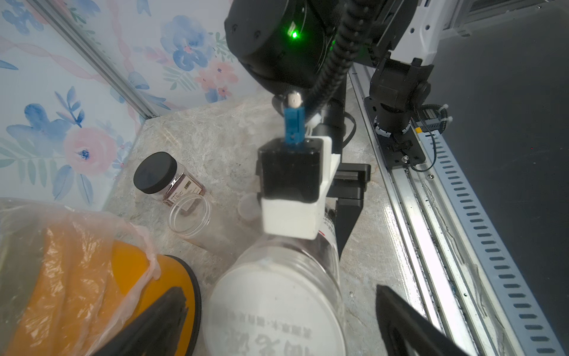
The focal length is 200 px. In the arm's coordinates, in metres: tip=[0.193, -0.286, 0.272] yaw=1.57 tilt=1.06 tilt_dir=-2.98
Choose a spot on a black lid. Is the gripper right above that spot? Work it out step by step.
Black lid: pixel (155, 173)
Where the gripper would land: (326, 309)
Offset right in the image ≈ -0.294 m
Offset up in the image ≈ 0.213 m
Image right, in the arm's axes = (cos(yaw), sin(yaw)) = (cos(1.57), sin(1.57)) = (0.001, 1.000)
Image up, in the arm's axes = (-sin(yaw), cos(yaw)) = (-1.000, 0.001)
Move = offset right · image right + offset up · image up = -0.294 · (0.001, 1.000) + 0.213 · (-1.000, 0.001) = (-0.213, -0.294) m
Goal = tip + move = (0.193, -0.286) + (-0.213, -0.294) = (-0.020, -0.580) m
Distance to move = √((-0.213)² + (-0.294)²) = 0.363 m
Lined up (within 0.02 m)? 0.363 ≥ 0.02, so no
